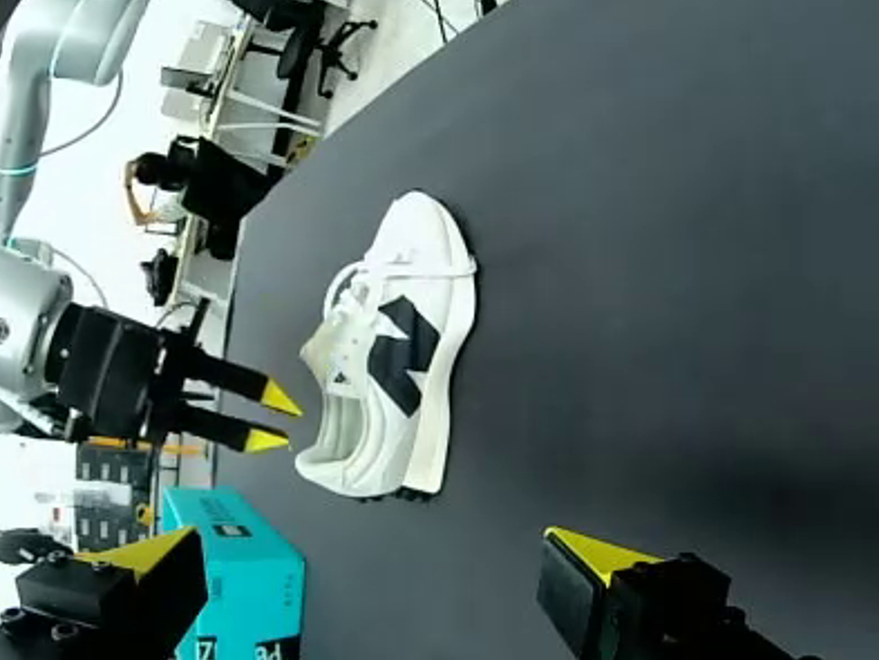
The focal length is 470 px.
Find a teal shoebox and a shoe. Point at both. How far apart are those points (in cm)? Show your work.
Teal shoebox: at (240, 643), depth ≈ 56.4 cm
Shoe: at (401, 312), depth ≈ 40.0 cm
Offset across the image ≈ 49.1 cm
Depth offset = 56.4 - 40.0 = 16.4 cm
Straight-line distance = √(offset across the image² + depth offset²) = √(49.1² + 16.4²) = 51.8 cm
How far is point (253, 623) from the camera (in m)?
0.578
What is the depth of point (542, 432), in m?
0.330
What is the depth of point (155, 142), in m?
3.080
